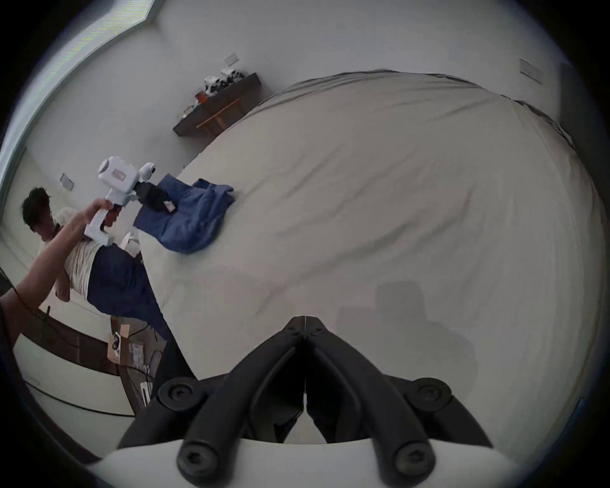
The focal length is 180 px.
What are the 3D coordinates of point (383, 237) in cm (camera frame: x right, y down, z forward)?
(10.0, -0.9, 21.8)

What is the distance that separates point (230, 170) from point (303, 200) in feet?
1.067

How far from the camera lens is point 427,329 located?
0.146 meters

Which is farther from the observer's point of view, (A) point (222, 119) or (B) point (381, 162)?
(A) point (222, 119)

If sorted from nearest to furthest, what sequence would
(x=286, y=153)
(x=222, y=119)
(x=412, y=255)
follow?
(x=412, y=255) < (x=286, y=153) < (x=222, y=119)

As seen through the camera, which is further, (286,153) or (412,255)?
(286,153)

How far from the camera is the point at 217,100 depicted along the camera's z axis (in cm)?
97.5

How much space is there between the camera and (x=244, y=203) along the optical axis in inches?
14.20

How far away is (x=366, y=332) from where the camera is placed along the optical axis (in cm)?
16.9

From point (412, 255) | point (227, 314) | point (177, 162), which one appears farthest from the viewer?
point (177, 162)

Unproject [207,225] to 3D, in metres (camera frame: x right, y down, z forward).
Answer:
(-0.203, -0.039, 0.340)

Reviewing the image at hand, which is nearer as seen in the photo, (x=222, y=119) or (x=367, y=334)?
(x=367, y=334)

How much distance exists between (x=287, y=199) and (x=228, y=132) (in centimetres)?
80.1

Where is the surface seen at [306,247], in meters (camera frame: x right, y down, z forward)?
(0.003, 0.005, 0.251)

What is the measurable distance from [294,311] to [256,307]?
57 millimetres

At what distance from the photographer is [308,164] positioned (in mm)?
354

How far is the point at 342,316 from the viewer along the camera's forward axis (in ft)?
0.615

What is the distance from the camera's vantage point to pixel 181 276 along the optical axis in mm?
320

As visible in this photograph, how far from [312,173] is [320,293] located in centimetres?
23.1

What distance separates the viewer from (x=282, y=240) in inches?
10.71

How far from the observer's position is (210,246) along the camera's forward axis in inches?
13.04

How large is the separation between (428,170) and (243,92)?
1576mm

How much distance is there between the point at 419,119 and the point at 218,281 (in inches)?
22.87
